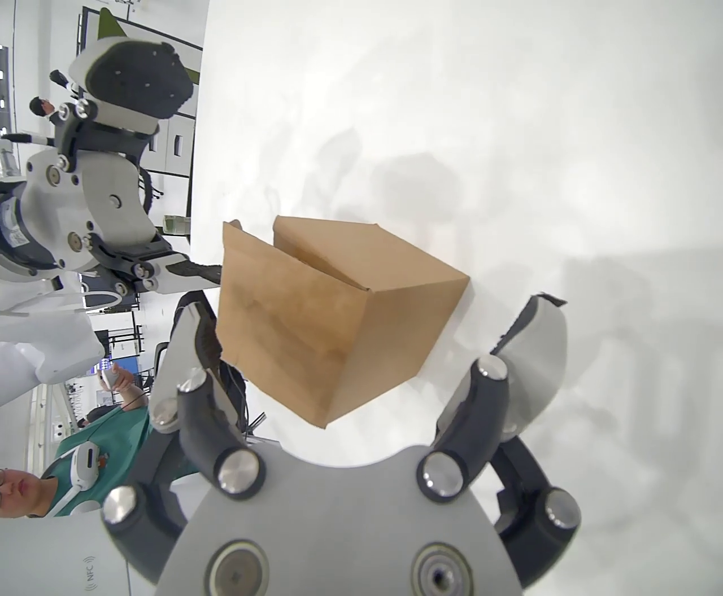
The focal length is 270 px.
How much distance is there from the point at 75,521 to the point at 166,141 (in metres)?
1.76

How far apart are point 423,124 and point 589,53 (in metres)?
0.09

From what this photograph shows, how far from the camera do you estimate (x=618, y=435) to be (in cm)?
10.7

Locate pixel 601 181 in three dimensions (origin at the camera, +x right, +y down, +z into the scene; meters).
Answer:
(0.107, -0.045, 0.105)

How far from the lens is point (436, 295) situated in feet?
0.45

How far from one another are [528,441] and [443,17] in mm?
243

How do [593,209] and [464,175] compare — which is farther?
[464,175]

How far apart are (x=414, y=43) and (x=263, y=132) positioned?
223mm

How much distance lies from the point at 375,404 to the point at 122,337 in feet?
15.74

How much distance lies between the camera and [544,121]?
11.9cm

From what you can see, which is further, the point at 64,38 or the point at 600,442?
the point at 64,38

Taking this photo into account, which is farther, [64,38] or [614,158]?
[64,38]

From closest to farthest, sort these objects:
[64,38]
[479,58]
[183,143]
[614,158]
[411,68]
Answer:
[614,158] < [479,58] < [411,68] < [183,143] < [64,38]

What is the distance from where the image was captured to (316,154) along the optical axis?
0.838 feet

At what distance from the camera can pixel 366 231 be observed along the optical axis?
0.590 ft

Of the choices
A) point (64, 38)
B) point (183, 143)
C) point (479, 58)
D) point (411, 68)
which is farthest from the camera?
point (64, 38)

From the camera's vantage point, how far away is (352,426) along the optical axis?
0.26 m

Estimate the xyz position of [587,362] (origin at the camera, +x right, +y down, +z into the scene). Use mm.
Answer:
(109, 33, 115)

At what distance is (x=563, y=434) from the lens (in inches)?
4.88

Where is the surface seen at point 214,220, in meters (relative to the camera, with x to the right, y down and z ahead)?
(-0.239, -0.122, 0.490)

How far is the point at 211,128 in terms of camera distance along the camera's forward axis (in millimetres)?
466

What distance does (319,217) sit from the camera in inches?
10.27

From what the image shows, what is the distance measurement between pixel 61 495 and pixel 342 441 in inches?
39.60
